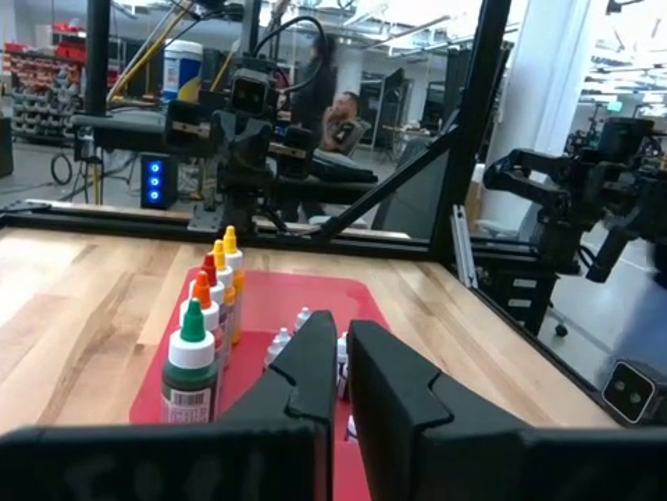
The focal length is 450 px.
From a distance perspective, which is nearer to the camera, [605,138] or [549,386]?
[549,386]

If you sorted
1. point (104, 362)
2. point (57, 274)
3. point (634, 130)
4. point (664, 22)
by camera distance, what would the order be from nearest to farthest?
1. point (104, 362)
2. point (57, 274)
3. point (634, 130)
4. point (664, 22)

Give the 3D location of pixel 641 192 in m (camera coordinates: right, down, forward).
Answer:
(0.431, -0.081, 0.656)

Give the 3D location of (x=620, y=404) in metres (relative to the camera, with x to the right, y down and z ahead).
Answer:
(0.263, 0.141, 0.425)

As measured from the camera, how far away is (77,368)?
13.92 inches

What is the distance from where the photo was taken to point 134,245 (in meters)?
0.624

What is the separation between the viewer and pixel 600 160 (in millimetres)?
728

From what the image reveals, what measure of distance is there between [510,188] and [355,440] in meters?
0.751

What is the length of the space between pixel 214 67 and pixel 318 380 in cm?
124.0

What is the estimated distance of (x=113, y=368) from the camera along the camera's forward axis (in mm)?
364

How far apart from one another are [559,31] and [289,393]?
13.064 feet

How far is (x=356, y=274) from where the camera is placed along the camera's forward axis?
0.652m

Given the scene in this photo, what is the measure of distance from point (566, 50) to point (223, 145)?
11.731 feet

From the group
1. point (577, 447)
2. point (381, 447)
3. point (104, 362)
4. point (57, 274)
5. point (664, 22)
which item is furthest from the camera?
point (664, 22)

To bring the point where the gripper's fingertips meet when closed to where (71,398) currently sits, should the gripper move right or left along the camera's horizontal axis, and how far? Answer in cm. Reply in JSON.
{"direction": "left", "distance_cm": 19.9}

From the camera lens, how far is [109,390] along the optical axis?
1.111 feet

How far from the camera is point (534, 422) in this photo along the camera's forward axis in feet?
1.321

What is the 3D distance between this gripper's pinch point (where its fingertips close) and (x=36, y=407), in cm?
30.9

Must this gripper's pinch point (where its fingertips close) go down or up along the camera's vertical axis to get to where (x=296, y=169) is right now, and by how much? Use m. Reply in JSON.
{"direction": "up", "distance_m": 0.130}

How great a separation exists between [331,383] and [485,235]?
81.5cm

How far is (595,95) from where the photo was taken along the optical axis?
3.538 meters

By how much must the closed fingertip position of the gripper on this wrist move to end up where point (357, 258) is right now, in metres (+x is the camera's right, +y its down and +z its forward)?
(0.034, -0.008, 0.611)

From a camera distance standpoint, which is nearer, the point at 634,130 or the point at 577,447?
the point at 577,447

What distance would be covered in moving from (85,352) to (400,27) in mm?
4173

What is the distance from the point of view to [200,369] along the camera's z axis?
0.263 m

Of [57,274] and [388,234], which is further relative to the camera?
[388,234]

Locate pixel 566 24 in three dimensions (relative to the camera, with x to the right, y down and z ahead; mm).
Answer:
(1662, -1620, 3317)
